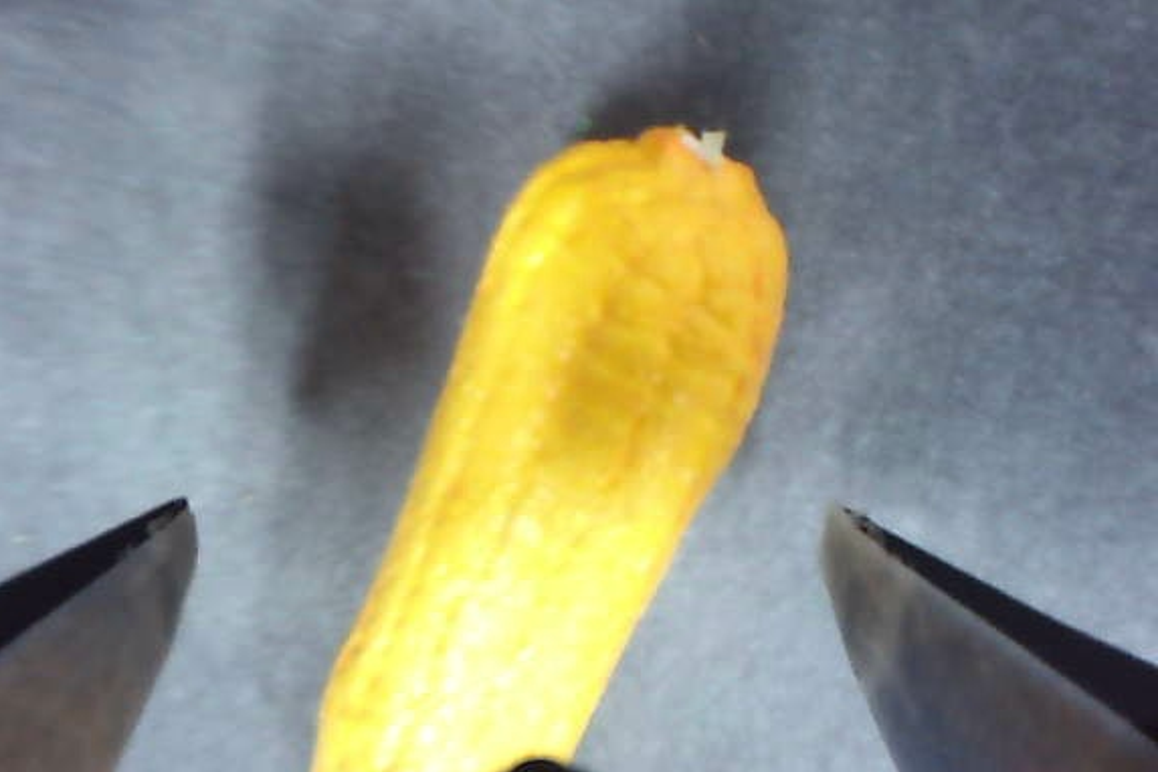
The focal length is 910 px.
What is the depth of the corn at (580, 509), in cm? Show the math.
True span ≈ 3.7 cm
Edges: (422, 451), (678, 546)
Span in pixels = √((678 - 422)² + (546 - 451)²) = 273 px
Depth = focal length · true span / span in pixels = 910 · 3.7 / 273 = 12.3 cm
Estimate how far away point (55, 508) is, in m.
0.160
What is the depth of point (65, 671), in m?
0.095
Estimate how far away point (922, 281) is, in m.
0.143
